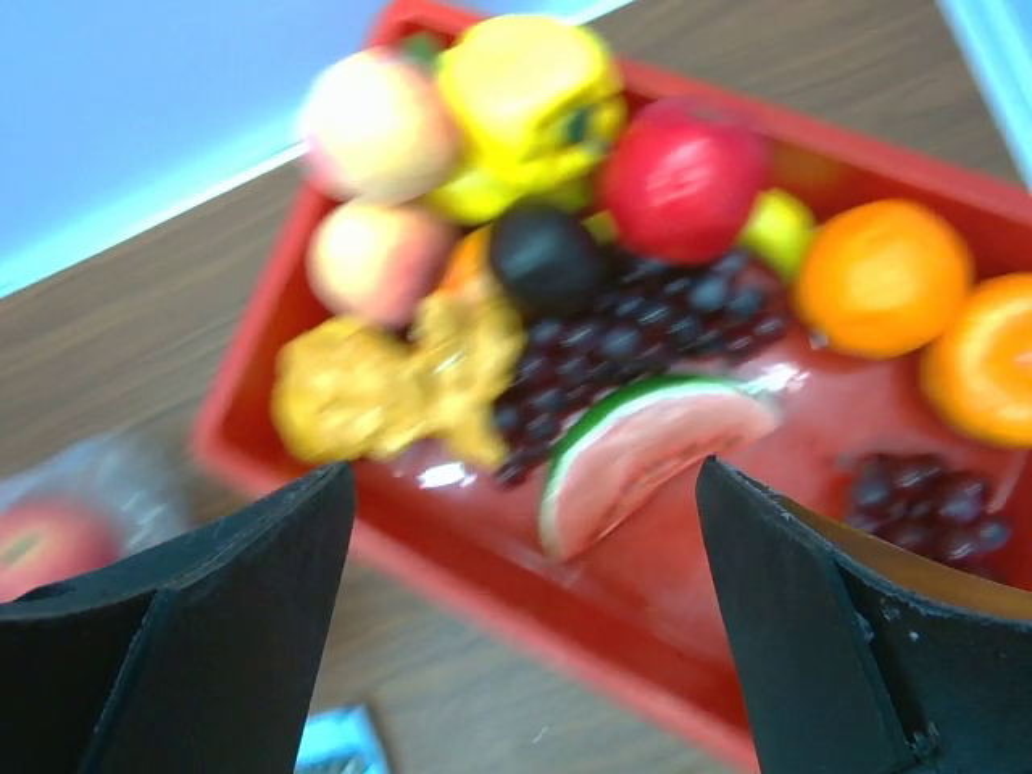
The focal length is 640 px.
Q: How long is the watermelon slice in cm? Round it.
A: Approximately 13 centimetres.
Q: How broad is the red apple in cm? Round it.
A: Approximately 7 centimetres.
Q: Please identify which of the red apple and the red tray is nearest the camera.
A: The red apple.
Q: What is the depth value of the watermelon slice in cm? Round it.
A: Approximately 35 centimetres.
